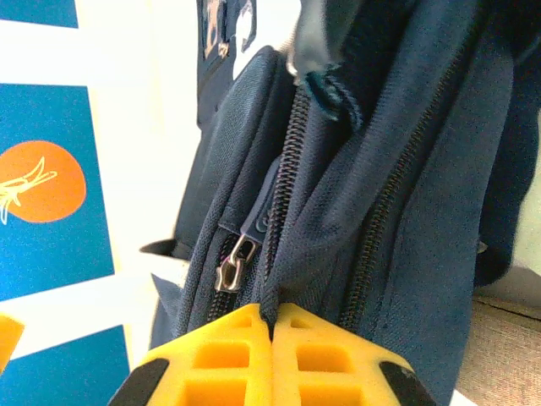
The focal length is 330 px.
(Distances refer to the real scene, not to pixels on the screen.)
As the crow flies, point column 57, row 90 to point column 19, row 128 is 10.2 cm.
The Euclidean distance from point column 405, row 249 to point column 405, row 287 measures 1.3 cm.
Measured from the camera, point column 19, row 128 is 62.6 cm away.
